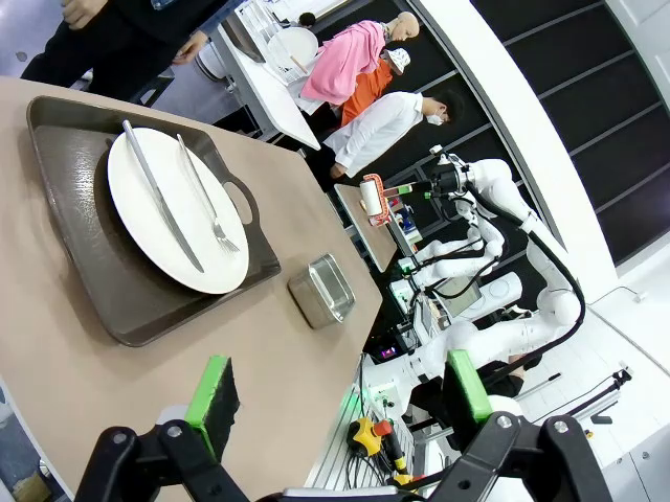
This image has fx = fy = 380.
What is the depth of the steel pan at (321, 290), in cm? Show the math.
Actual size ≈ 11.8 cm
Edges: (307, 263), (337, 322)
Size in the image = √((337 − 307)² + (322 − 263)²) = 66 px
Distance = focal length × actual size / size in the image = 380 × 11.8 / 66 = 67.9 cm
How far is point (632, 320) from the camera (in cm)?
320.7
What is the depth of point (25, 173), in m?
0.275
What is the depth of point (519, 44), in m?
3.934
